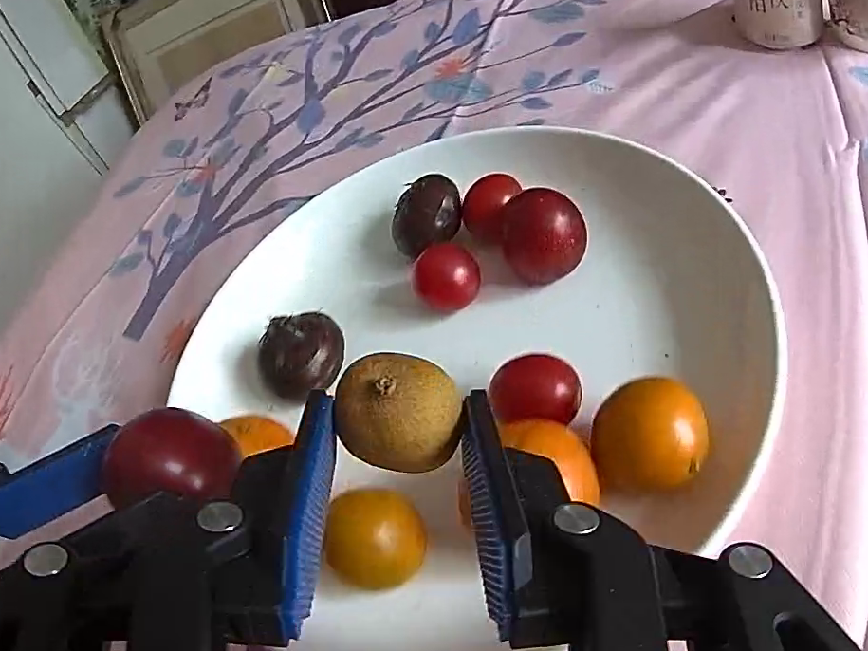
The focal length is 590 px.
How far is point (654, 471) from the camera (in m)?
0.16
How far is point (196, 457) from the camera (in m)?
0.14
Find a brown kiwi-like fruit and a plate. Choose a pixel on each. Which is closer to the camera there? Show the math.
Brown kiwi-like fruit: pixel (398, 412), depth ≈ 11.6 cm
Plate: pixel (710, 222), depth ≈ 21.0 cm
Compare the depths: 11.6 < 21.0
Closer to the camera: brown kiwi-like fruit
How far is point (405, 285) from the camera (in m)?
0.29
